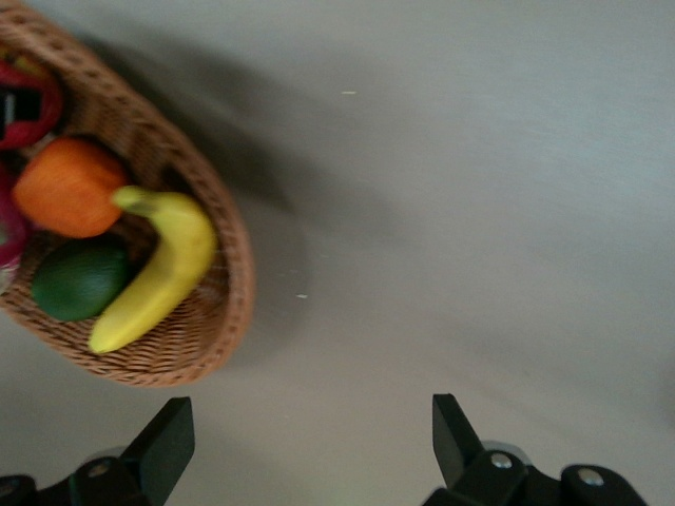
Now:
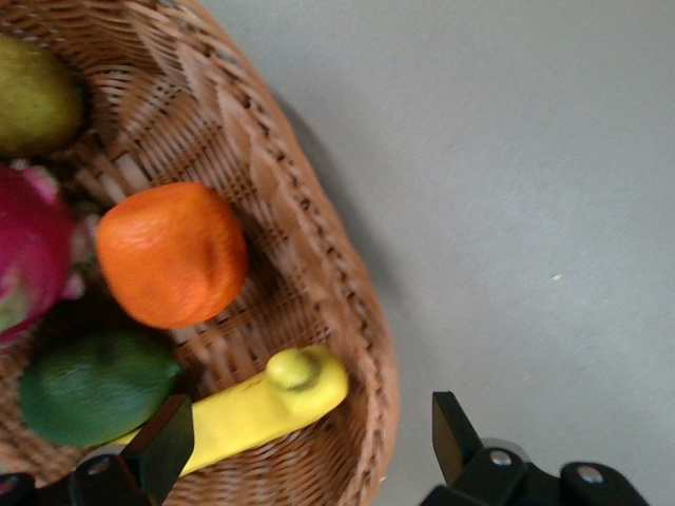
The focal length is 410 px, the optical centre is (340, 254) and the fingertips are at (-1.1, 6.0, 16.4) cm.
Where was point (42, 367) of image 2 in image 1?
[40, 271]
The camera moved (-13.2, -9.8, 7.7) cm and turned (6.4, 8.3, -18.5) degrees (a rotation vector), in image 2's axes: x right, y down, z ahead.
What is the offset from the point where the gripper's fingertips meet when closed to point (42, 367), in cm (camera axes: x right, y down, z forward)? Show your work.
Same point in image 1: (40, 271)
Lens distortion: small
Without the rotation = (40, 271) rotated by (-6.4, -8.3, 18.5) degrees = (-57, 202)
Shift in y = 202 - 367 = -165 px
Pixels from centre = 202 - 254 = -52 px
Depth = (focal length * move down - pixels from centre * move ahead) / shift = (410 * (-9.8) - (-52) * 7.7) / (-165) = (-4018 - (-400.4)) / (-165) = -3617.6 / (-165) = 21.9 cm
Right of the camera ~ -16.1 cm
Down from the camera ~ 6.1 cm
From the fingertips = (right, down, depth) - fingertips = (-16.1, 6.1, 21.9) - (-1.1, 6.0, 16.4) = (-15.0, 0.1, 5.5) cm
Between the fingers? no
